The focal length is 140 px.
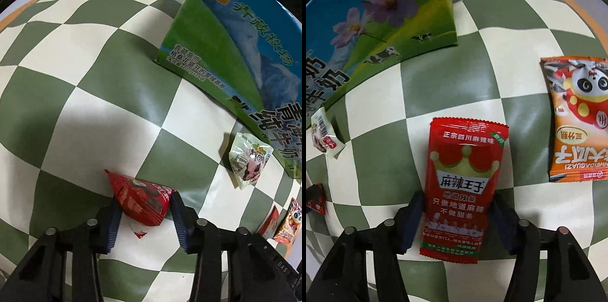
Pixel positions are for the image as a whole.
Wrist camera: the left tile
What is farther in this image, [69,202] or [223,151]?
[223,151]

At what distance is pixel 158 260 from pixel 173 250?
0.75 inches

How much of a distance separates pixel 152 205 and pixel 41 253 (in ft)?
0.25

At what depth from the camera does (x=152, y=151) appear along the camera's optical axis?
115 millimetres

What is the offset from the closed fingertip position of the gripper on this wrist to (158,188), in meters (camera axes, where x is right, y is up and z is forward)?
(0.011, 0.012, -0.023)

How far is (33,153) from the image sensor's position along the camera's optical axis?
0.09 meters

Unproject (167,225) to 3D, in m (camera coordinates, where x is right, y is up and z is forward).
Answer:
(0.015, -0.069, 0.121)

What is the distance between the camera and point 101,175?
0.346 feet

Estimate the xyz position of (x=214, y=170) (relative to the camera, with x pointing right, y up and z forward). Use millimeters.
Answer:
(63, -18, 131)

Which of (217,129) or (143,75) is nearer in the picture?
(143,75)

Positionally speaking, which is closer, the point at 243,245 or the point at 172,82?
the point at 243,245

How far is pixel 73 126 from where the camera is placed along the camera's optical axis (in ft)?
0.32

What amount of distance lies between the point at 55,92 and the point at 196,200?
0.521ft

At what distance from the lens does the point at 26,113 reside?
0.08 meters

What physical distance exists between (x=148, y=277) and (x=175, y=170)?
0.432 feet

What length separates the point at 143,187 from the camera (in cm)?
9.9

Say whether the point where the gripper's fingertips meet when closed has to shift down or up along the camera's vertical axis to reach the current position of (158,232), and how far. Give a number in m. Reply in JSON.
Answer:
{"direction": "down", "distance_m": 0.037}

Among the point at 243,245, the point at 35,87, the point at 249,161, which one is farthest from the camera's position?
the point at 249,161

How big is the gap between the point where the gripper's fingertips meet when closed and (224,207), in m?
0.09

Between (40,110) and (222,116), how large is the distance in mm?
169

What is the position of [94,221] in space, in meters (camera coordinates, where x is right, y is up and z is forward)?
(-0.032, -0.040, 0.071)

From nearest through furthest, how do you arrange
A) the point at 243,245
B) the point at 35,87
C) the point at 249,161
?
the point at 243,245 → the point at 35,87 → the point at 249,161

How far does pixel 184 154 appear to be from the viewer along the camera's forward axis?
0.12 m

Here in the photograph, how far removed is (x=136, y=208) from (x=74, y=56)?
137 millimetres

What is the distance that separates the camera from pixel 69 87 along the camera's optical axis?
0.09 m

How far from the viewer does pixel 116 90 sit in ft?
0.34

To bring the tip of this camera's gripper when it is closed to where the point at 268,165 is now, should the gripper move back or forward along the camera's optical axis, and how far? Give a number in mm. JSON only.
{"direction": "forward", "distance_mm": 25}
